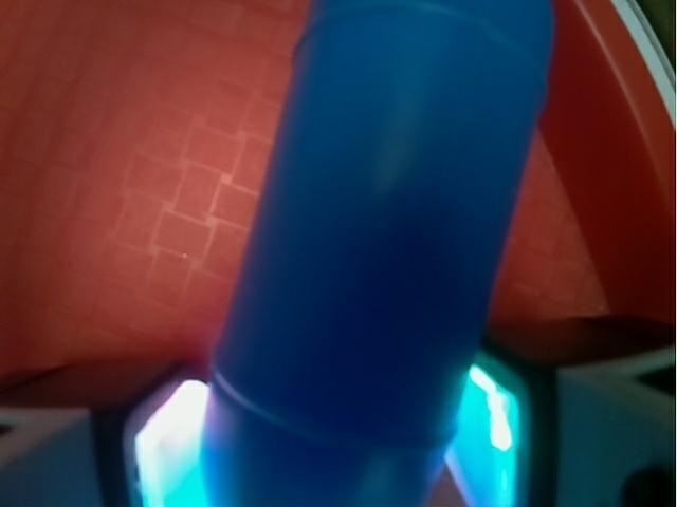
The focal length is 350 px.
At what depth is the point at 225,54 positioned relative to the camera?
0.074 metres

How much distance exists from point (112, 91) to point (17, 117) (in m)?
0.023

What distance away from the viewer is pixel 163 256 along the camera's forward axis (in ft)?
0.244

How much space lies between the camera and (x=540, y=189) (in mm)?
79

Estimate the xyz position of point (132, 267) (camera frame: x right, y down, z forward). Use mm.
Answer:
(-41, 2, 74)

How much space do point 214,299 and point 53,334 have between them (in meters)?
0.037

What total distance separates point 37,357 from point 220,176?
57 millimetres

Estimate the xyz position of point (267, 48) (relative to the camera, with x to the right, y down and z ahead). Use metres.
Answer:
(-0.012, -0.046, 0.074)

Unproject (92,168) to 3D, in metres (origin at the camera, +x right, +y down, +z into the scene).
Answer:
(-0.049, -0.019, 0.072)

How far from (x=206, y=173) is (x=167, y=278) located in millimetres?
24

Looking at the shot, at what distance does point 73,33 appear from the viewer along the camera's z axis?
70mm

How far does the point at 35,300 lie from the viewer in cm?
7.2

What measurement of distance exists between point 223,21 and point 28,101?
4.7 centimetres

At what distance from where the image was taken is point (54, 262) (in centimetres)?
7.2

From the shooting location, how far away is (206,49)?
0.073 m

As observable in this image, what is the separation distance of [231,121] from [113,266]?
0.040 metres

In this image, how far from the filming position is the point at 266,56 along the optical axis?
7.4cm

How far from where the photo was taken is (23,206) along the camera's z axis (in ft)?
0.233
